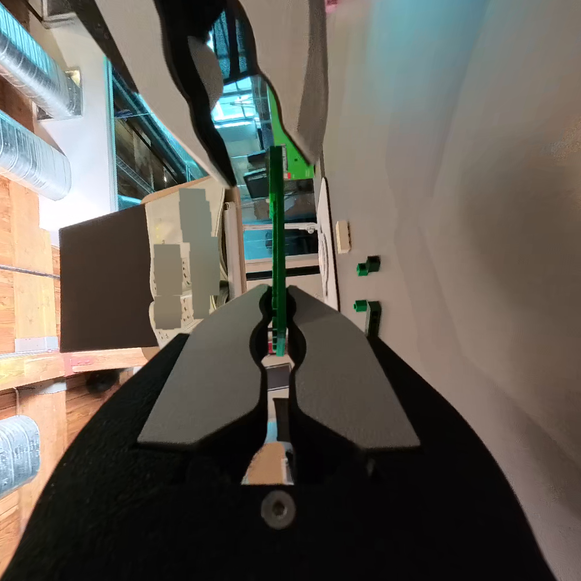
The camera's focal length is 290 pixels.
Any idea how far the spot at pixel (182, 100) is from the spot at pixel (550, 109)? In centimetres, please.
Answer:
around 13.0 centimetres
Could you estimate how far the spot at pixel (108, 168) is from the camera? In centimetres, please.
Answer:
around 284.9 centimetres
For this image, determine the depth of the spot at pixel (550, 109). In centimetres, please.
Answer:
around 7.6 centimetres
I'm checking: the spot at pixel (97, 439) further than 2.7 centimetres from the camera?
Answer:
yes
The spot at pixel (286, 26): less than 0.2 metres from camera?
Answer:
yes
